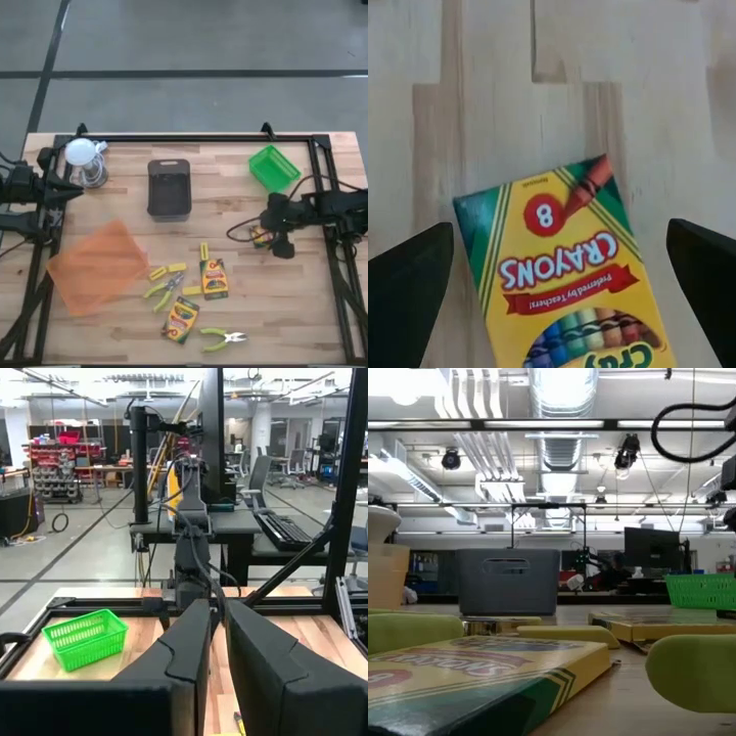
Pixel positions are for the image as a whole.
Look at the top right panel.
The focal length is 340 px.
where's the yellow crayon box at x=559, y=272 from the tool tip, lateral vertical and depth
[inches]
0.0 inches left, 1.1 inches down and 0.9 inches forward
